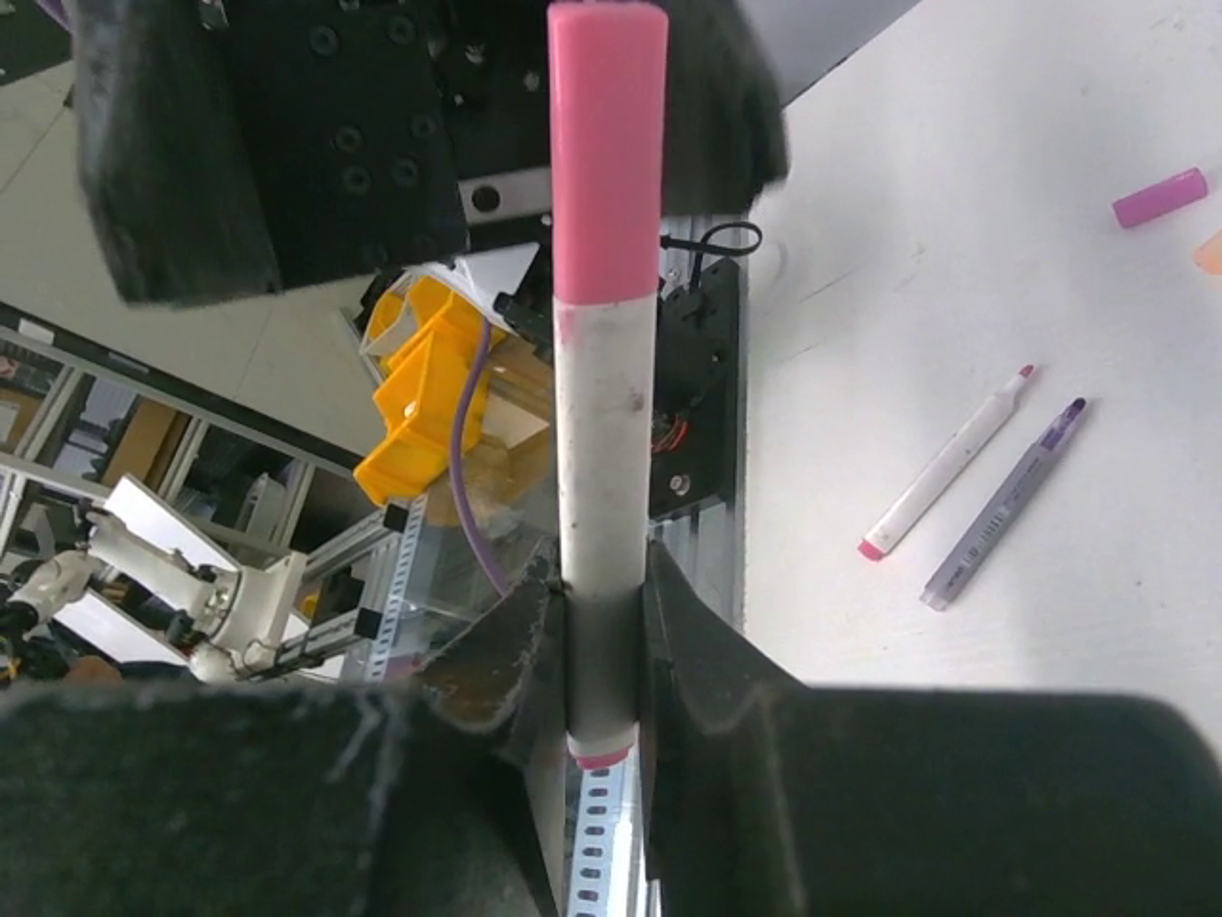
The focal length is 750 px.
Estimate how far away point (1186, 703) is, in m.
0.240
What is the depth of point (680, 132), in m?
0.100
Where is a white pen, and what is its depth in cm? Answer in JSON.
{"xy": [606, 440], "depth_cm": 9.9}
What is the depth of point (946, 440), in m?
0.349
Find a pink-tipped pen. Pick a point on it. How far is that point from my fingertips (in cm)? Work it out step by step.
Where the fingertips would meet: at (606, 552), depth ≈ 14.9 cm
Pink-tipped pen: at (946, 469), depth ≈ 33.5 cm
Forward = object depth - fingertip depth = 33.5 - 14.9 = 18.6 cm
Right of the fingertips ≈ 15.2 cm
Down from the fingertips ≈ -1.5 cm
Straight-line distance = √(forward² + right² + down²) = √(18.6² + 15.2² + (-1.5)²) = 24.1 cm
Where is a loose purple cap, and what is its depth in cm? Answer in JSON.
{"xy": [1159, 197], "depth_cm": 30.9}
